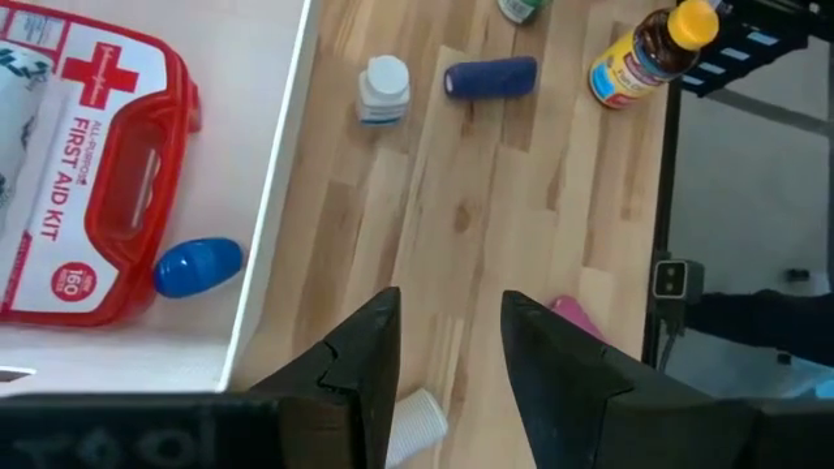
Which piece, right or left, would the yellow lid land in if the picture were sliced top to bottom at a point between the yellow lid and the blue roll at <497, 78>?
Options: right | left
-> right
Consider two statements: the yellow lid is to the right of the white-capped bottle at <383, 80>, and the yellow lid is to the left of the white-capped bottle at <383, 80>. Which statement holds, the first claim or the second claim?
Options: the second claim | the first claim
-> the first claim
